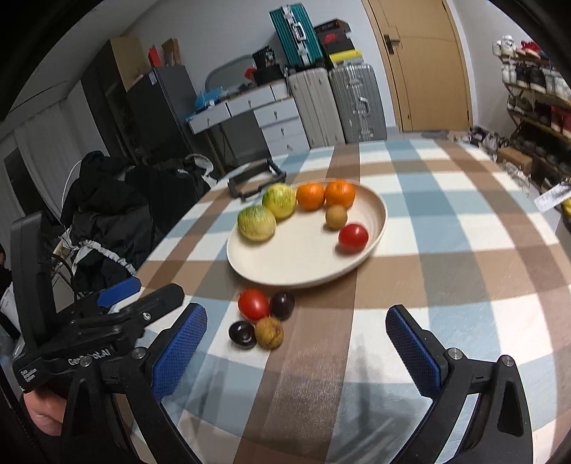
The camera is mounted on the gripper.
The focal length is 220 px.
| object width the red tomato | 0.034 metres. |
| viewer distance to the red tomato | 0.232 metres. |
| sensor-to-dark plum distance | 0.203 metres. |
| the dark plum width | 0.023 metres. |
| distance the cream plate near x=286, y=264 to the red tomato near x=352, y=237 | 0.087 metres. |
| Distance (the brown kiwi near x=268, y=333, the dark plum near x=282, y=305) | 0.033 metres. |
